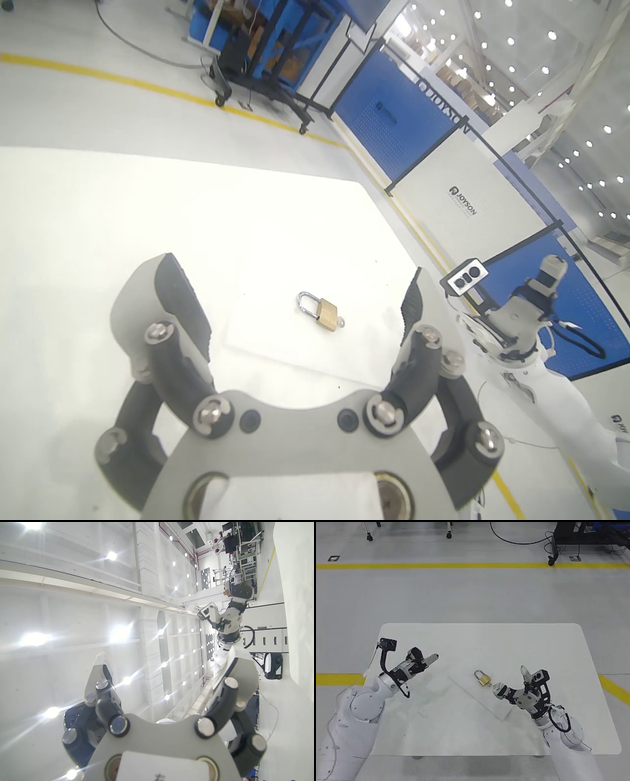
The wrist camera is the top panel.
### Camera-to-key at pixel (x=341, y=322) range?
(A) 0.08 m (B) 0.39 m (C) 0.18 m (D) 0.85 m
B

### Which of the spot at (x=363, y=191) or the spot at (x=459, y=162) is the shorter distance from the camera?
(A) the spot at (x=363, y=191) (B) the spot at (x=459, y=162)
A

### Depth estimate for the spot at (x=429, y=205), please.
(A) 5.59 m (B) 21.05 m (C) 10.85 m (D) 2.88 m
D

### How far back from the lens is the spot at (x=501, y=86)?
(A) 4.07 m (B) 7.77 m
A

